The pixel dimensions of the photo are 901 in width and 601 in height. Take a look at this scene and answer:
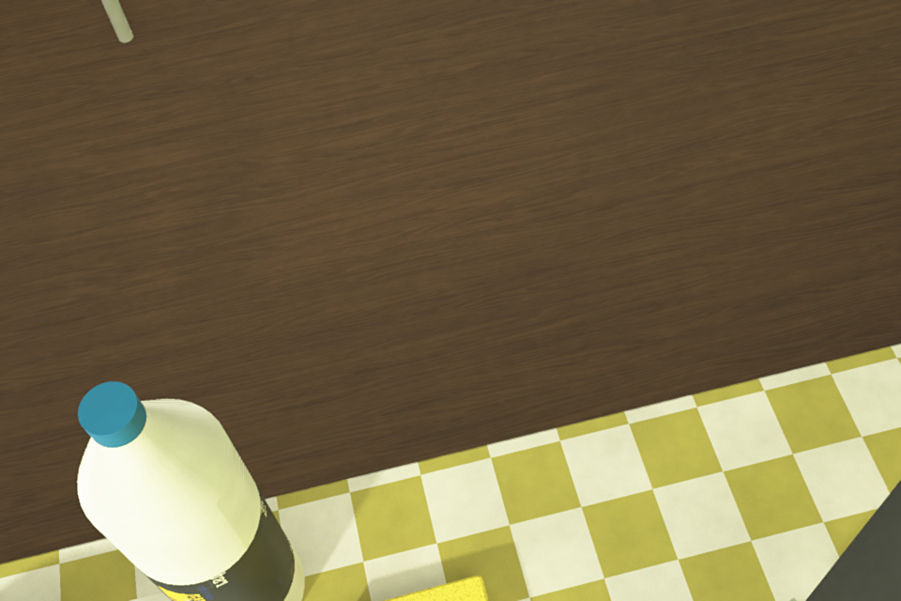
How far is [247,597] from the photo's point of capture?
0.685 m

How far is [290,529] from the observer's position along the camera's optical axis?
811 mm

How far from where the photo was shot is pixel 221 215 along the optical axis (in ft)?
5.706

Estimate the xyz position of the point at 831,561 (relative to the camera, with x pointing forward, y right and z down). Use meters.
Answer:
(0.772, 0.284, 0.194)

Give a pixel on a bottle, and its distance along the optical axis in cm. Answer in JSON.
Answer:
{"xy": [181, 500], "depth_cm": 56.1}

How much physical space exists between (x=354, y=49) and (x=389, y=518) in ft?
4.238

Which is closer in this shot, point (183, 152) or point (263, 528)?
point (263, 528)

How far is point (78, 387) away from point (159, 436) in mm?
1117

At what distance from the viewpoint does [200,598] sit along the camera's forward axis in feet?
2.159

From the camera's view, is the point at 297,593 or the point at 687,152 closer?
the point at 297,593

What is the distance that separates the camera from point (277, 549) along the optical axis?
27.51 inches

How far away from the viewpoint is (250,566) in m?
0.659

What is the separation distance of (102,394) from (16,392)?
1.167 m

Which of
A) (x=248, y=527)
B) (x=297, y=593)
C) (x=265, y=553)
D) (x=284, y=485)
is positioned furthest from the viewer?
(x=284, y=485)

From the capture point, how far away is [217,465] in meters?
0.579

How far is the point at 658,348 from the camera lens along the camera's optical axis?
1.556 meters

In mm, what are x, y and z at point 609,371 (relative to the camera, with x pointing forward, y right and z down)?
(1541, 237, 105)

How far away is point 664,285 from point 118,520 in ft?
3.875
